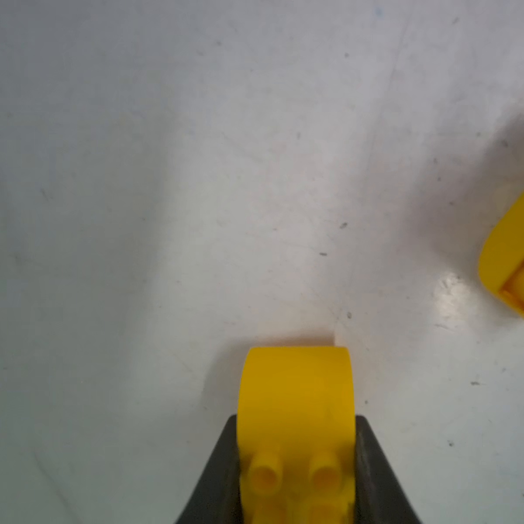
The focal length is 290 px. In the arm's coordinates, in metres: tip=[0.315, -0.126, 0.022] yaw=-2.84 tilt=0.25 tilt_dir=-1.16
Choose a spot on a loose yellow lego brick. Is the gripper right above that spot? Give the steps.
Loose yellow lego brick: pixel (296, 394)
Where the gripper would land: (301, 430)
Gap right in the image ≈ -0.001 m
Gap up in the image ≈ 0.024 m
Image right, in the arm's axes = (cos(yaw), sin(yaw)) = (cos(-2.84), sin(-2.84)) = (-0.955, -0.297)
Image up, in the arm's axes = (-sin(yaw), cos(yaw)) = (0.297, -0.955)
Move = gap right * image right + gap up * image up = -0.001 * (-0.955, -0.297) + 0.024 * (0.297, -0.955) = (0.008, -0.023) m
Target = tip + move = (0.315, -0.126) + (0.008, -0.023) = (0.323, -0.149) m
Distance to move = sqrt(0.008^2 + (-0.023)^2) = 0.024 m
Lined up (within 0.02 m)? 0.024 >= 0.02, so no
